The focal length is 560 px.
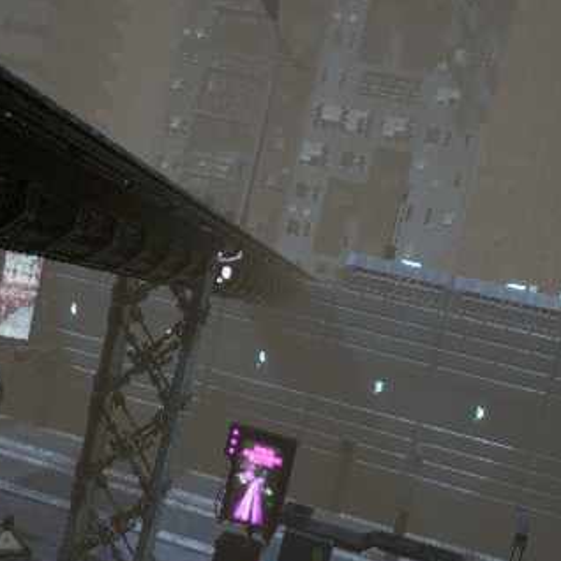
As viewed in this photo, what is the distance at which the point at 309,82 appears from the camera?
4715cm

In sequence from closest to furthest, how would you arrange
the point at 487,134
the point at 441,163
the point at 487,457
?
the point at 487,457 < the point at 441,163 < the point at 487,134

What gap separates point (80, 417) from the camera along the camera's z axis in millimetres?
33358

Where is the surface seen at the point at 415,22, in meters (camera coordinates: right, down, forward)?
(11.46, -21.11, 50.41)

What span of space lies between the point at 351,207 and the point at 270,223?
265 inches

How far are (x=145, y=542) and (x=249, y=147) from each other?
34.0 meters

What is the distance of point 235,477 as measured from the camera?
59.7ft

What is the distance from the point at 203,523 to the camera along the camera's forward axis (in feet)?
79.6

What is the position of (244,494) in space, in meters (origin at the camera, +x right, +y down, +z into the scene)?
(-1.20, 7.21, 18.09)

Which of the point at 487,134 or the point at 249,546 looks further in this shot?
the point at 487,134

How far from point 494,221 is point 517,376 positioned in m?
40.9

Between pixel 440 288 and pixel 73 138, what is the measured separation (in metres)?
23.6

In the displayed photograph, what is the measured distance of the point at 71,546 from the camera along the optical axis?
1841 centimetres

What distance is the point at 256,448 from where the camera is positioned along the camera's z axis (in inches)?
715

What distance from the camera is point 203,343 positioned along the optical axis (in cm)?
3218

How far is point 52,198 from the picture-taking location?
9.84 meters

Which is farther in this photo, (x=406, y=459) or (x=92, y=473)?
(x=406, y=459)

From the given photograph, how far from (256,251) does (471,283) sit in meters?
13.5

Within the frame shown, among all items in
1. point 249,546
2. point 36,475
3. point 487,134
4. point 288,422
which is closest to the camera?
point 249,546

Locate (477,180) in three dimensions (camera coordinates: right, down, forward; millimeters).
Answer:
(22781, -11020, 66222)

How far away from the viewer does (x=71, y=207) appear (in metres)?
10.4

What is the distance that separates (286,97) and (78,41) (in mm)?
22639

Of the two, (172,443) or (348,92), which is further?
(348,92)
